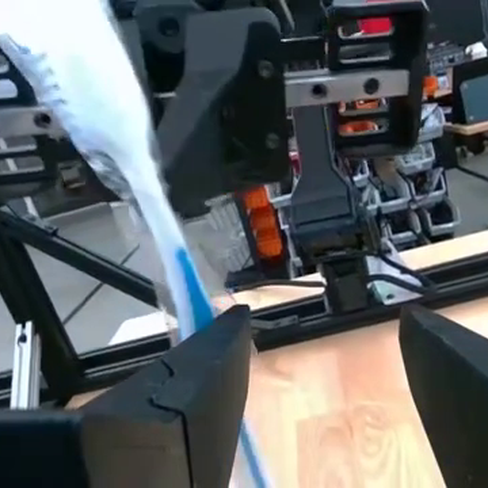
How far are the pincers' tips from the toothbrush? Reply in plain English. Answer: The gap is 7.3 cm.
